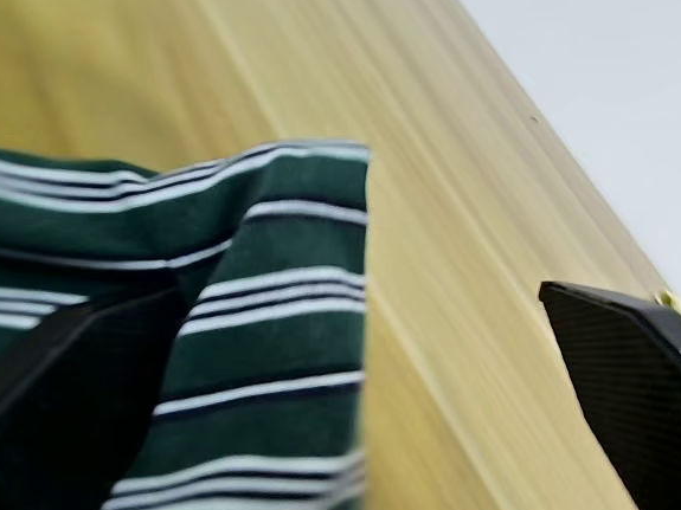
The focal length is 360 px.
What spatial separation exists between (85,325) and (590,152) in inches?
24.27

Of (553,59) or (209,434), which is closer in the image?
(209,434)

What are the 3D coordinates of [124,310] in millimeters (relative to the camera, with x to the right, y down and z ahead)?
(-39, 10, 65)

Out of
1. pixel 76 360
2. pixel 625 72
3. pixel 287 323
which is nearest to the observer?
pixel 76 360

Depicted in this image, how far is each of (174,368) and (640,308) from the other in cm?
8.8

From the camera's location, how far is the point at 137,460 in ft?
0.235

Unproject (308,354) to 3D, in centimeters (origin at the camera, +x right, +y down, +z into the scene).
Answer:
(-0.7, 2.2, 7.7)

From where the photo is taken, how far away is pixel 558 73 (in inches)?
19.62

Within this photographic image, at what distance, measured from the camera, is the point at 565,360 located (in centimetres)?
8.5

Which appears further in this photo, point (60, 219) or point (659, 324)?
point (60, 219)

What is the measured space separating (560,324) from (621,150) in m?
0.541

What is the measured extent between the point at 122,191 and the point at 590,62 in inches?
23.18

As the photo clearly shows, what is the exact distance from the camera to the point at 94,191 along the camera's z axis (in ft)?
0.285

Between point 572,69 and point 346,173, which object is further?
point 572,69

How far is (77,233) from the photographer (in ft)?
0.266

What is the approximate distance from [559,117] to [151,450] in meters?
0.609

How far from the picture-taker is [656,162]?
0.472m

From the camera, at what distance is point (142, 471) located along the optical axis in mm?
73

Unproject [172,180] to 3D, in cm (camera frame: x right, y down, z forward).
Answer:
(-4.3, -1.9, 9.1)

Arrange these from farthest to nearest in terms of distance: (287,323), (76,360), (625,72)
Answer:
(625,72)
(287,323)
(76,360)

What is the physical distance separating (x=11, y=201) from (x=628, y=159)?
625 mm

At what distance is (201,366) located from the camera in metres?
0.073

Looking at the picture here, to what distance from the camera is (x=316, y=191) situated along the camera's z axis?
8.8 centimetres
